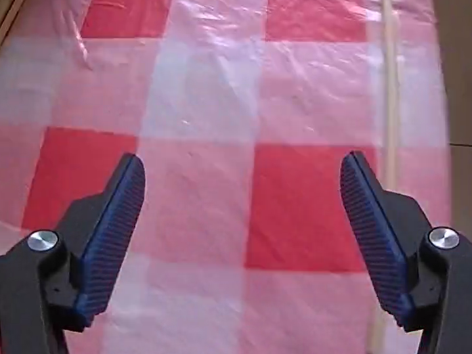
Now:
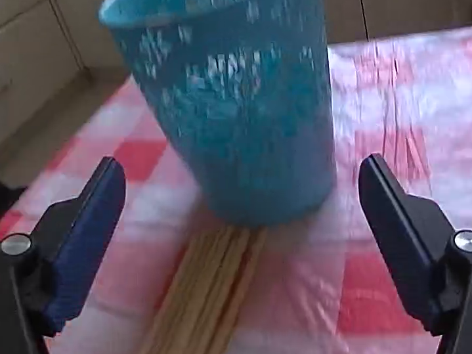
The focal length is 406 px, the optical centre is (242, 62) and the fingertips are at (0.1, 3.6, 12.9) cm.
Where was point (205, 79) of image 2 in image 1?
out of view
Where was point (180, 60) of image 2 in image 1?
out of view
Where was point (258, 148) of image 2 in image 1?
out of view
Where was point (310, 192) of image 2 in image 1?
out of view
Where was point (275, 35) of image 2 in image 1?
out of view
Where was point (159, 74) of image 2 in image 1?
out of view
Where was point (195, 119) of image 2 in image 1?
out of view
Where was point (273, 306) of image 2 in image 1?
[37, 16]
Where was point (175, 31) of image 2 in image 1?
out of view
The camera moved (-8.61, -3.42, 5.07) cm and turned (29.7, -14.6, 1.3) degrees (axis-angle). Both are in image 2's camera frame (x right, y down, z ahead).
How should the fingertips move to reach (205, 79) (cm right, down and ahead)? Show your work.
In image 1: out of view, so can't triangulate
Depth ≈ 18.8 cm
Right of the camera = (x - centre x) * depth / focal length = (205 - 242) * 18.8 / 406 = -1.7 cm
Down from the camera = (y - centre y) * depth / focal length = (79 - 62) * 18.8 / 406 = 0.8 cm
Offset = (right, down, depth) - fingertips = (-1.7, 0.8, 18.8) - (0.1, 3.6, 12.9) = (-1.8, -2.8, 5.9) cm
Between the fingers? no
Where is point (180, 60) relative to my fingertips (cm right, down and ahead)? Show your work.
In image 1: out of view, so can't triangulate
Depth ≈ 18.3 cm
Right of the camera = (x - centre x) * depth / focal length = (180 - 242) * 18.3 / 406 = -2.8 cm
Down from the camera = (y - centre y) * depth / focal length = (60 - 62) * 18.3 / 406 = -0.1 cm
Offset = (right, down, depth) - fingertips = (-2.8, -0.1, 18.3) - (0.1, 3.6, 12.9) = (-2.9, -3.7, 5.4) cm
Between the fingers? no
